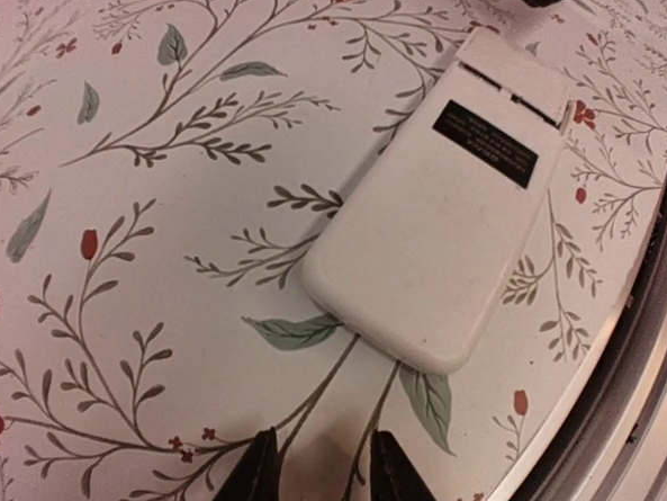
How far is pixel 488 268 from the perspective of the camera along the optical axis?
4.07 inches

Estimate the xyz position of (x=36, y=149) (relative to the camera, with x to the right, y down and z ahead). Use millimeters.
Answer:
(-127, -44, 127)

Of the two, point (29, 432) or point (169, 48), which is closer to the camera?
point (29, 432)

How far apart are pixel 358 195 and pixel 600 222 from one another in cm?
10.7

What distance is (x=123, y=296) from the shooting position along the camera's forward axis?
0.112 meters

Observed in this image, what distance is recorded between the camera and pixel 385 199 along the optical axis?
0.354ft

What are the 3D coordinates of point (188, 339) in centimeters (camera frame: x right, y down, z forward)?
(-4.4, 2.7, 10.9)

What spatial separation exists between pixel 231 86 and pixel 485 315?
0.124 m

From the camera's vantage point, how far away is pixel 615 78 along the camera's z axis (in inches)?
6.55

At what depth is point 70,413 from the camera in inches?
3.84

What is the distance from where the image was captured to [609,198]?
13.7 centimetres

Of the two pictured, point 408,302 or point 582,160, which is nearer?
point 408,302

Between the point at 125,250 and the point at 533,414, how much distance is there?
148mm

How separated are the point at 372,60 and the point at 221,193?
0.282ft

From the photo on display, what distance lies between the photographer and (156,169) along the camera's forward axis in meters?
0.127

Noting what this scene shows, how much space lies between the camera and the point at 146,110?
0.135 m

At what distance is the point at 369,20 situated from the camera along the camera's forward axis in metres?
0.158

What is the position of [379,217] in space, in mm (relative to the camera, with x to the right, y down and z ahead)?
(13, -9, 106)

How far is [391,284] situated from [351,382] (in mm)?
33

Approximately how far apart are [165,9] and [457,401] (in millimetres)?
214

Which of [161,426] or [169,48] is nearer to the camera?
[161,426]
